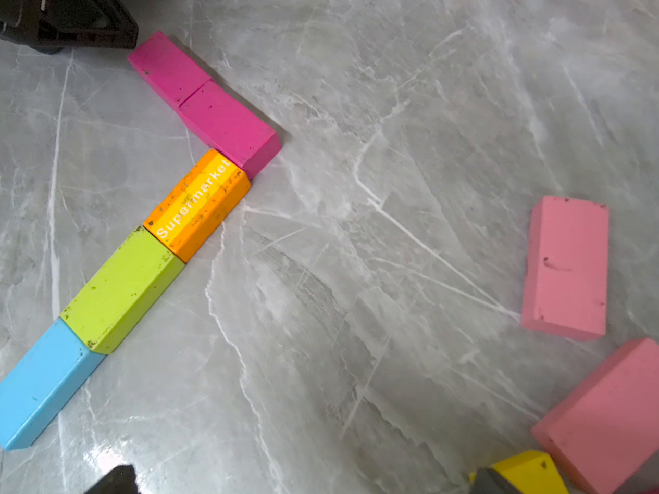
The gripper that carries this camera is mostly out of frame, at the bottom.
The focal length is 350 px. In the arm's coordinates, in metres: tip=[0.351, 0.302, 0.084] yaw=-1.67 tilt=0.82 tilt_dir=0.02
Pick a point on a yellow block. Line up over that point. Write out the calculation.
Yellow block: at (537, 479)
Where the gripper would land: (324, 461)
Error right in the image: about 0.085 m
Error up in the image: about -0.003 m
Image right, in the arm's axes = (cos(yaw), sin(yaw)) = (cos(-1.67), sin(-1.67)) = (-0.099, -0.995)
Image up, in the arm's axes = (-sin(yaw), cos(yaw)) = (0.995, -0.099)
Move = error right * image right + error up * image up = 0.085 * (-0.099, -0.995) + (-0.003) * (0.995, -0.099) = (-0.011, -0.084) m
Goal = tip + move = (0.351, 0.302) + (-0.011, -0.084) = (0.340, 0.218) m
Length of the move = sqrt((-0.011)^2 + (-0.084)^2) = 0.085 m
Already lined up (within 0.02 m)? 0.085 >= 0.02, so no
